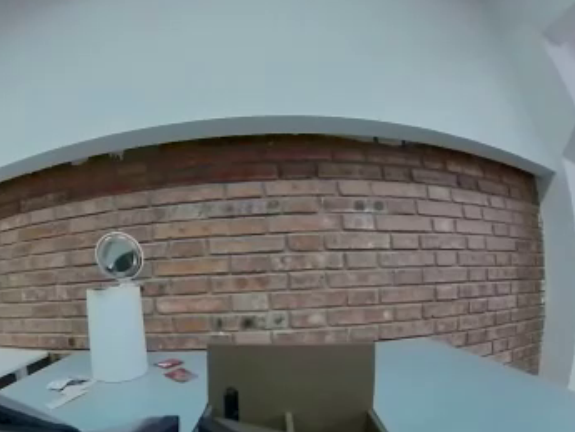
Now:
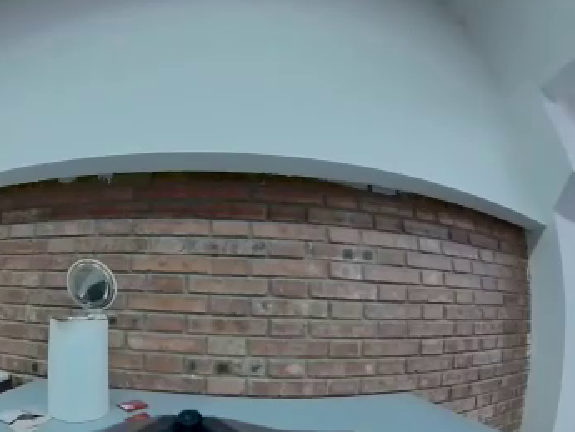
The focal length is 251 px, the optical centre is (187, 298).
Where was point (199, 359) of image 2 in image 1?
[225, 317]
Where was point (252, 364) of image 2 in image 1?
[275, 317]
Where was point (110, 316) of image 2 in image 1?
[139, 284]
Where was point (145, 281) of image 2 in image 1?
[168, 248]
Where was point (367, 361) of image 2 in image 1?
[384, 307]
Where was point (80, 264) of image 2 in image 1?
[106, 238]
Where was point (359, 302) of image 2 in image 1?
[373, 252]
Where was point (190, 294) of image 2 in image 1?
[211, 256]
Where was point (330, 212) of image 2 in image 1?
[339, 166]
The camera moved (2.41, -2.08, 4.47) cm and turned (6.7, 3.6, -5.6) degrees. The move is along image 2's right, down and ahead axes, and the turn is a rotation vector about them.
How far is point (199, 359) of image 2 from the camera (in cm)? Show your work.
Same point in image 1: (225, 317)
Lens distortion: small
Without the rotation = (225, 317) rotated by (-6.7, -3.6, 5.6) degrees = (206, 350)
Parallax in y = 350 − 359 = -9 px, too small to triangulate
Depth ≈ 70.1 cm
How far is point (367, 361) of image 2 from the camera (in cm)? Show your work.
Same point in image 1: (384, 307)
Lens distortion: too large to triangulate
Depth ≈ 65.4 cm
